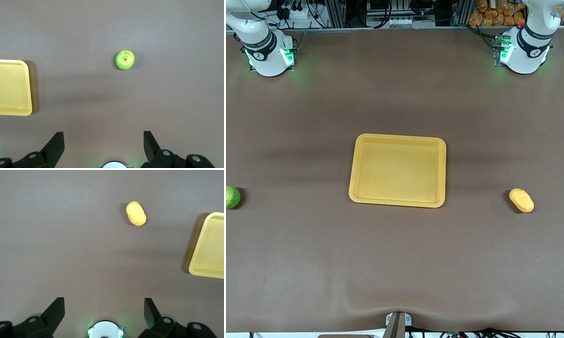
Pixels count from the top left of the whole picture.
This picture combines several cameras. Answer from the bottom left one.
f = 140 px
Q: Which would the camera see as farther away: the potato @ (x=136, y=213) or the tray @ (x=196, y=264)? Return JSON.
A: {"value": "tray"}
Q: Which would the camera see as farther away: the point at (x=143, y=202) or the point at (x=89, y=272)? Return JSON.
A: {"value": "point at (x=89, y=272)"}
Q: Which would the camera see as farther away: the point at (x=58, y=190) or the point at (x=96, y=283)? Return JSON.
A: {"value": "point at (x=96, y=283)"}
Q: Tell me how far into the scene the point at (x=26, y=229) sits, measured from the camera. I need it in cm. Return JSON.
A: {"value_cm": 56}
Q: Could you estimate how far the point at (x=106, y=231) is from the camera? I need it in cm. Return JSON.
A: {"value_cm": 55}
